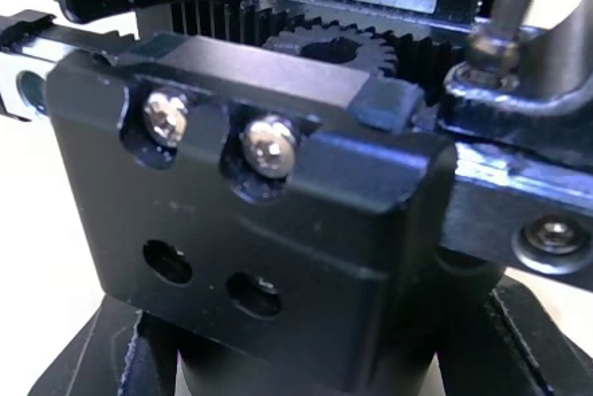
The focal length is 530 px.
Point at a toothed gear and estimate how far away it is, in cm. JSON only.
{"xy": [349, 46], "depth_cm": 7.0}
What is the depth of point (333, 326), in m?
0.057
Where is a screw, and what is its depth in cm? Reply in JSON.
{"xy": [268, 142], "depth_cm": 5.3}
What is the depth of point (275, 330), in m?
0.060
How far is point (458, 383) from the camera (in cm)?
7.9
